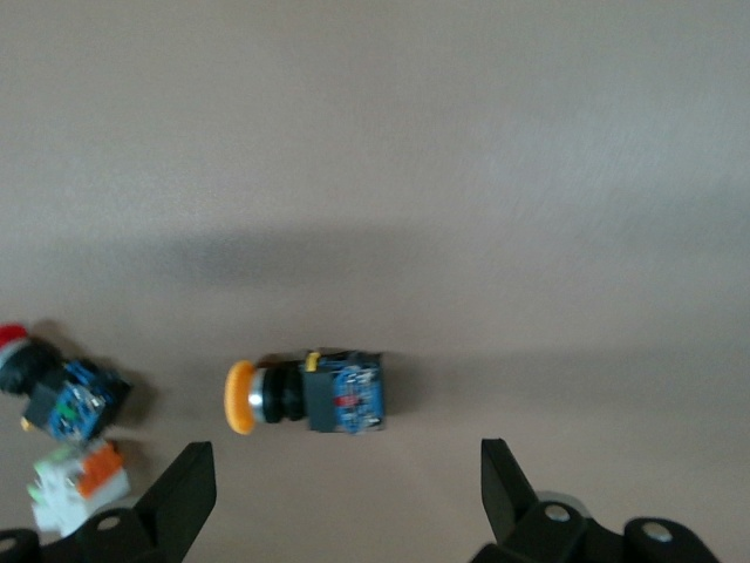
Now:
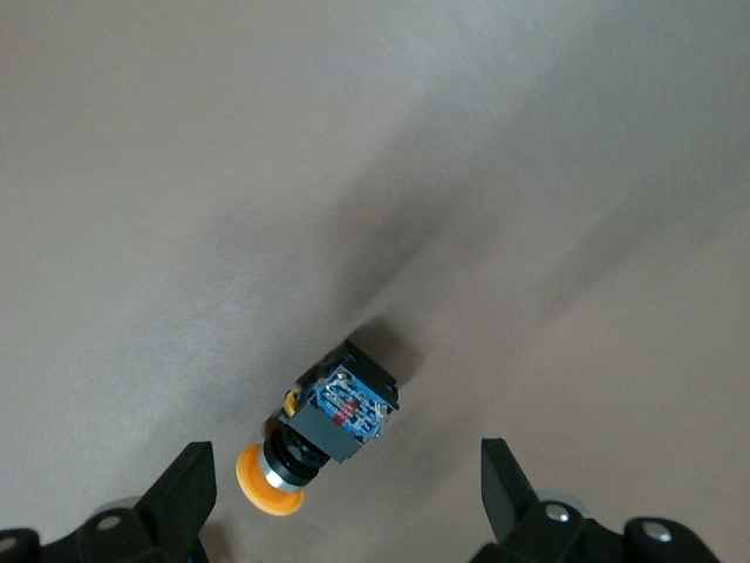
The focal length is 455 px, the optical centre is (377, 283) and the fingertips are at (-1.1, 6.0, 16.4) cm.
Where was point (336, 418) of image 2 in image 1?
[336, 400]
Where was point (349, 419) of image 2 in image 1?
[344, 408]
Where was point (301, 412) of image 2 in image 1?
[318, 375]
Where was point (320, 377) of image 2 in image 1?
[350, 363]
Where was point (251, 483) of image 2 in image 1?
[235, 389]
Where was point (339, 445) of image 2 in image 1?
[322, 418]
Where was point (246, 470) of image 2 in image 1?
[239, 377]
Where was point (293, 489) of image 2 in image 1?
[259, 419]
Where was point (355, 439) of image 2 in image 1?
[336, 424]
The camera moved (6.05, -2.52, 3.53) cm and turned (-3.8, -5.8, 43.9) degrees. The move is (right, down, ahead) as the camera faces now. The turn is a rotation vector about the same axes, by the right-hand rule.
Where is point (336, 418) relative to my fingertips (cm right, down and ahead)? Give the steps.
Match in image 1: (336, 400)
Lens distortion: small
With the camera's turn undone = (336, 400) rotated by (3.8, 5.8, -43.9) degrees = (459, 351)
Parallax in x = 459 - 336 = 123 px
Pixels from centre = 459 - 377 = 82 px
Depth = (focal length · move right - pixels from centre · move ahead) / parallax = (455 · 6.05 - 82 · 3.53) / 123 = (2752.75 - 289.46) / 123 = 2463.29 / 123 = 20.0 cm
Right of the camera = (x - centre x) · depth / focal length = (336 - 377) · 20.0 / 455 = -1.8 cm
Down from the camera = (y - centre y) · depth / focal length = (418 - 283) · 20.0 / 455 = 5.9 cm
From the fingertips = (right, down, depth) - fingertips = (-1.8, 5.9, 20.0) - (-1.1, 6.0, 16.4) = (-0.7, -0.1, 3.6) cm
Between the fingers? no
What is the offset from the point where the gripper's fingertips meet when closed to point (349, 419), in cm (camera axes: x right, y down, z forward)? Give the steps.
Match in image 1: (344, 408)
Lens distortion: small
With the camera's turn undone = (344, 408) rotated by (3.8, 5.8, -43.9) degrees = (470, 351)
Parallax in x = 470 - 349 = 121 px
Pixels from centre = 470 - 377 = 93 px
Depth = (focal length · move right - pixels from centre · move ahead) / parallax = (455 · 6.05 - 93 · 3.53) / 121 = (2752.75 - 328.29) / 121 = 2424.46 / 121 = 20.0 cm
Right of the camera = (x - centre x) · depth / focal length = (349 - 377) · 20.0 / 455 = -1.2 cm
Down from the camera = (y - centre y) · depth / focal length = (419 - 283) · 20.0 / 455 = 6.0 cm
From the fingertips = (right, down, depth) - fingertips = (-1.2, 6.0, 20.0) - (-1.1, 6.0, 16.4) = (-0.1, 0.0, 3.6) cm
Between the fingers? no
